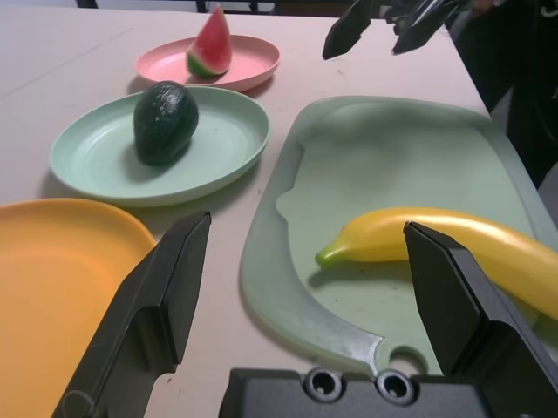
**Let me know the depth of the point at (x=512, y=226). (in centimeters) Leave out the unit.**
24.9

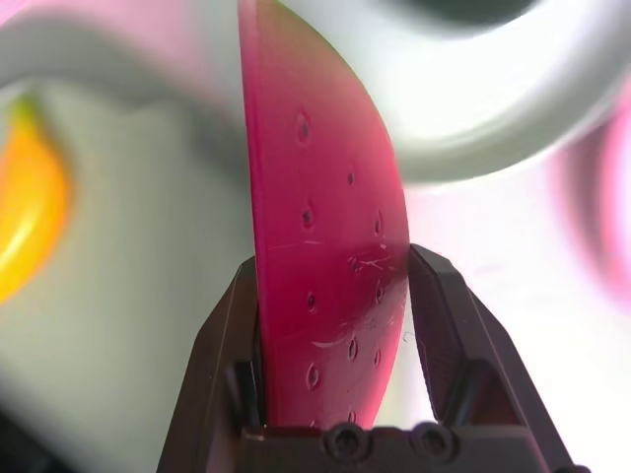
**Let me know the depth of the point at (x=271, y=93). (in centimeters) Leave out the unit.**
7.7

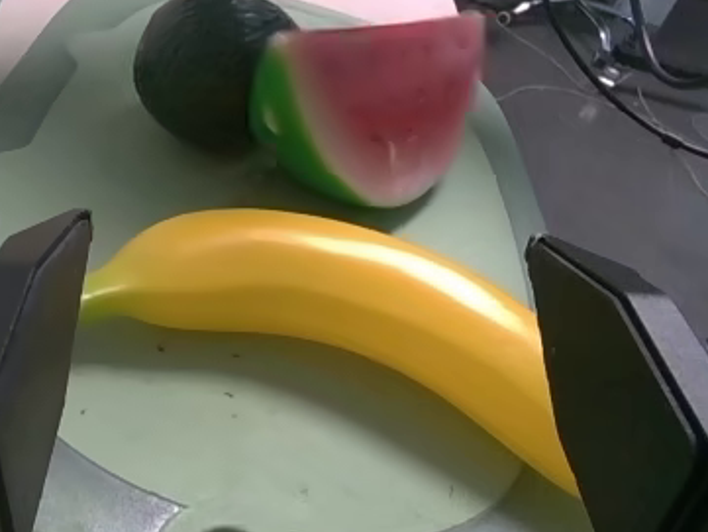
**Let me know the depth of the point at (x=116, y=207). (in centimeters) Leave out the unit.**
24.5

